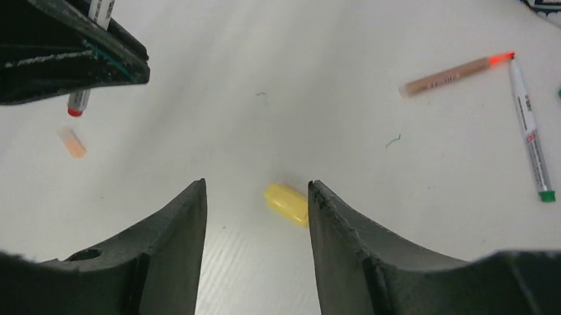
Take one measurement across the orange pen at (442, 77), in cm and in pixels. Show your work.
Actual size ≈ 10.4 cm
Edge pixels: (400, 92), (513, 54)
Apparent size = √((513 − 400)² + (92 − 54)²) = 119 px
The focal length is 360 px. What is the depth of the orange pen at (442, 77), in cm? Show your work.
Distance = focal length × actual size ÷ apparent size = 360 × 10.4 ÷ 119 = 31.5 cm
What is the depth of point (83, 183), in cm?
36.9
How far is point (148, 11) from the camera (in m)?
0.432
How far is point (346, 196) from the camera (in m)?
0.311
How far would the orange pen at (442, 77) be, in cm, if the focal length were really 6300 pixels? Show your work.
Distance = focal length × actual size ÷ apparent size = 6300 × 10.4 ÷ 119 = 550.6 cm
